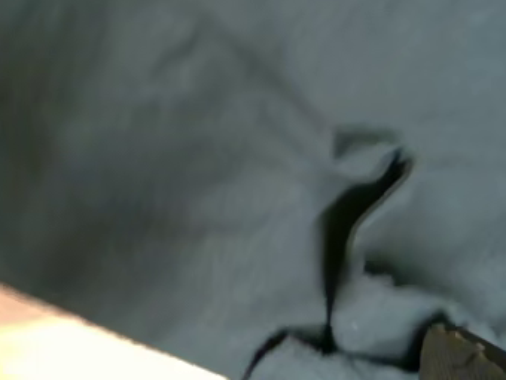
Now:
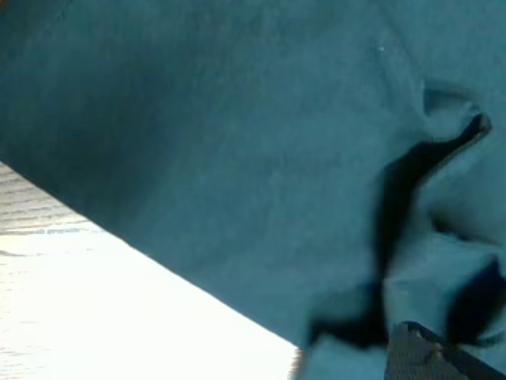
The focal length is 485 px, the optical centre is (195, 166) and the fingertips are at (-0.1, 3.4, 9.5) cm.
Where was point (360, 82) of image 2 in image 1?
[266, 141]
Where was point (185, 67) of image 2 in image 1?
[96, 158]
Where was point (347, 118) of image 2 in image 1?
[265, 176]
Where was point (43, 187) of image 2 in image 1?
out of view
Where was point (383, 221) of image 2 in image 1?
[331, 265]
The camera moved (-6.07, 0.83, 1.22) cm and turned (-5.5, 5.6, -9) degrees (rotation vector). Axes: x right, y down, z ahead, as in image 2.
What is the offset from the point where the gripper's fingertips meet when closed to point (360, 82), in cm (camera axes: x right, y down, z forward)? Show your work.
Match in image 1: (266, 141)
Lens distortion: small
Without the rotation = (266, 141) rotated by (5.5, -5.6, 9) degrees = (225, 102)
Parallax in x = 225 - 360 = -135 px
Pixels from centre = 225 - 195 = 30 px
Depth = (focal length * move right - pixels from centre * move ahead) / parallax = (485 * (-6.07) - 30 * 1.22) / (-135) = (-2943.95 - 36.6) / (-135) = -2980.55 / (-135) = 22.1 cm
Right of the camera = (x - centre x) * depth / focal length = (360 - 195) * 22.1 / 485 = 7.5 cm
Down from the camera = (y - centre y) * depth / focal length = (82 - 166) * 22.1 / 485 = -3.8 cm
From the fingertips = (right, down, depth) - fingertips = (7.5, -3.8, 22.1) - (-0.1, 3.4, 9.5) = (7.6, -7.2, 12.6) cm
Between the fingers? no
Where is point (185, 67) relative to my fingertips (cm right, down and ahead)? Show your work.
Match in image 1: (96, 158)
Lens distortion: small
Without the rotation = (96, 158) rotated by (5.5, -5.6, 9) degrees = (51, 91)
Parallax in x = 51 - 185 = -134 px
Pixels from centre = 51 - 195 = -144 px
Depth = (focal length * move right - pixels from centre * move ahead) / parallax = (485 * (-6.07) - (-144) * 1.22) / (-134) = (-2943.95 - (-175.68)) / (-134) = -2768.27 / (-134) = 20.7 cm
Right of the camera = (x - centre x) * depth / focal length = (185 - 195) * 20.7 / 485 = -0.4 cm
Down from the camera = (y - centre y) * depth / focal length = (67 - 166) * 20.7 / 485 = -4.2 cm
From the fingertips = (right, down, depth) - fingertips = (-0.4, -4.2, 20.7) - (-0.1, 3.4, 9.5) = (-0.3, -7.6, 11.2) cm
Between the fingers? no
